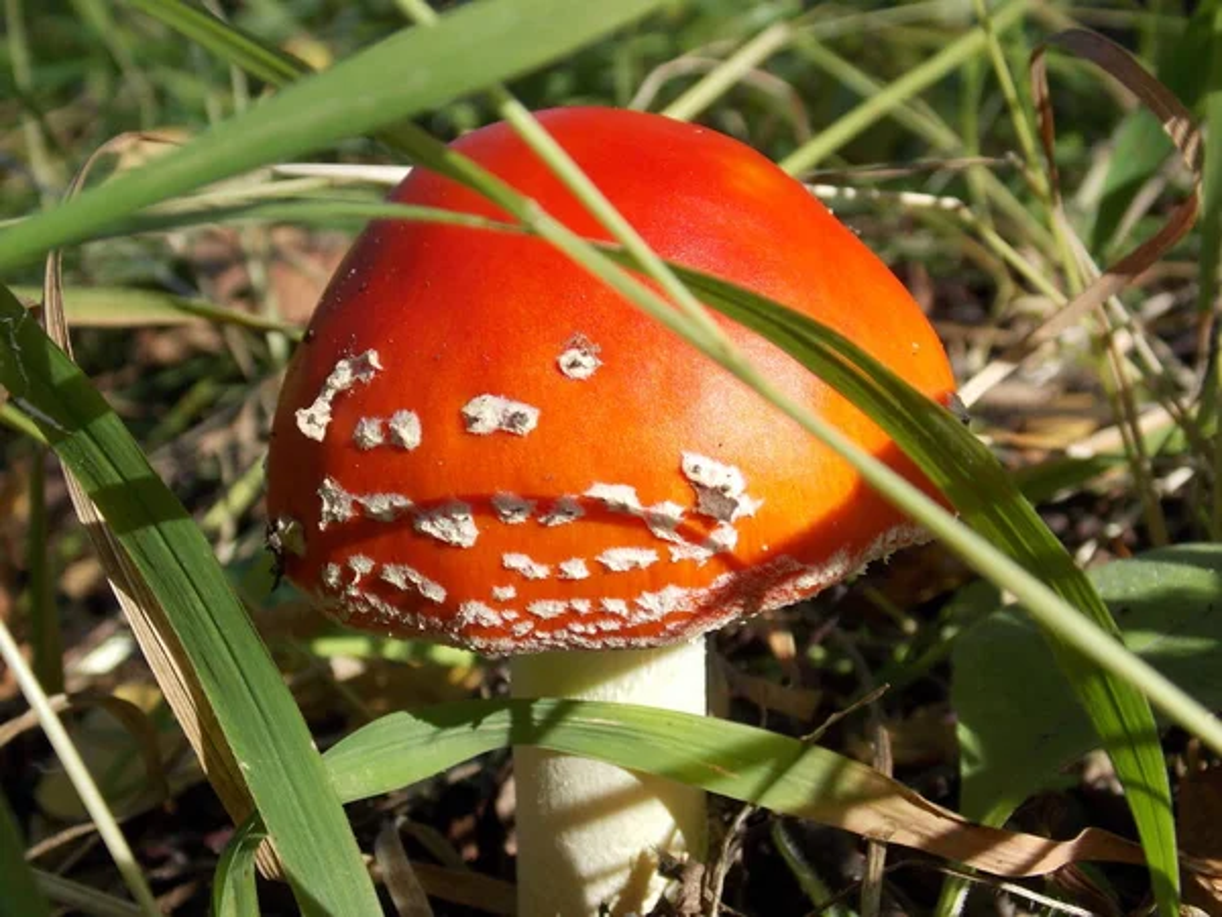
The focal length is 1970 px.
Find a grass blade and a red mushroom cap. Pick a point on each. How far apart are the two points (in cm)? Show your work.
Grass blade: at (699, 767), depth ~ 23.5 cm
Red mushroom cap: at (581, 408), depth ~ 22.7 cm
Gap across the image ~ 4.5 cm
Depth gap = 23.5 - 22.7 = 0.8 cm
Total distance = sqrt(gap across the image**2 + depth gap**2) = sqrt(4.5**2 + 0.8**2) = 4.6 cm
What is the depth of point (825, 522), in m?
0.233
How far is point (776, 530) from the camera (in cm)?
23.1
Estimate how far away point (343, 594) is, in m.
0.241
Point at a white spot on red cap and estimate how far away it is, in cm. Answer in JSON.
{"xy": [335, 388], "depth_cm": 24.0}
